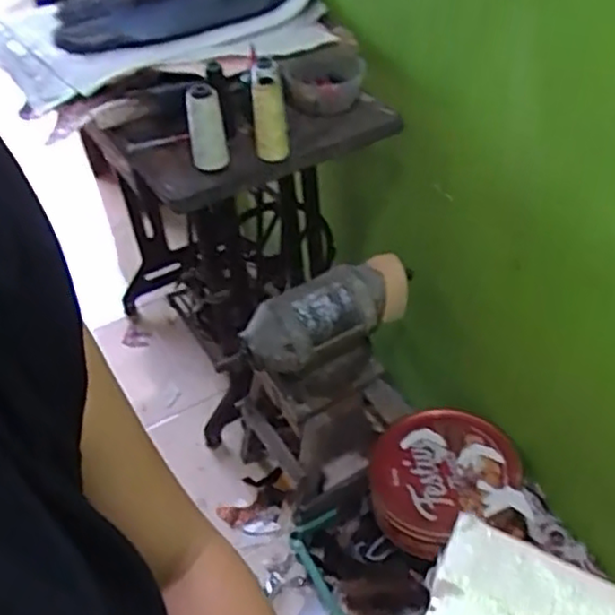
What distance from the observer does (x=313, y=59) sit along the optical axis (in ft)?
3.628

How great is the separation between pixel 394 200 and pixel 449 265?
14.5 cm

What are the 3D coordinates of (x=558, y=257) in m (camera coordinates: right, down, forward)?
(0.356, -0.071, 1.003)

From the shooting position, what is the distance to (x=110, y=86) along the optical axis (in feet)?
3.501

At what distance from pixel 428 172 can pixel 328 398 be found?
1.380 feet

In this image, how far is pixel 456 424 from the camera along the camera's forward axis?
128.5cm

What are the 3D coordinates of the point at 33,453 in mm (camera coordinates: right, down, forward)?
(-86, 46, 224)

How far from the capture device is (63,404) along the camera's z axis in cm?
23.5

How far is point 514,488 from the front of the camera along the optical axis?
1184mm

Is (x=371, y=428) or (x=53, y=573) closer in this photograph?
(x=53, y=573)

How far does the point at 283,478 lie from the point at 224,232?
0.526 metres

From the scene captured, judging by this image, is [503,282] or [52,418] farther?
[503,282]

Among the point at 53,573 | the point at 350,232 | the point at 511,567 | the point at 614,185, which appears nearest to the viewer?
the point at 53,573

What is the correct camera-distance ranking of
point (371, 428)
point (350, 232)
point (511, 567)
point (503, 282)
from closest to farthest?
point (511, 567) < point (503, 282) < point (350, 232) < point (371, 428)

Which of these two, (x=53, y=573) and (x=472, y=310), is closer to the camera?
(x=53, y=573)

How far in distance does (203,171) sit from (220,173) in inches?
0.87

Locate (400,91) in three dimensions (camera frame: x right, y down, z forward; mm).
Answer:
(147, -340, 1123)

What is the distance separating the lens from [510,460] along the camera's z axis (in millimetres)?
1217

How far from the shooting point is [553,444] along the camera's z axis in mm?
1191

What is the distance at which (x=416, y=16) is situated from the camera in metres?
1.059

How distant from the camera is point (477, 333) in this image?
1.241 metres

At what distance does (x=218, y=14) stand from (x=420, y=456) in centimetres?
88.4

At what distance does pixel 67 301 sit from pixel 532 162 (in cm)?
83.5
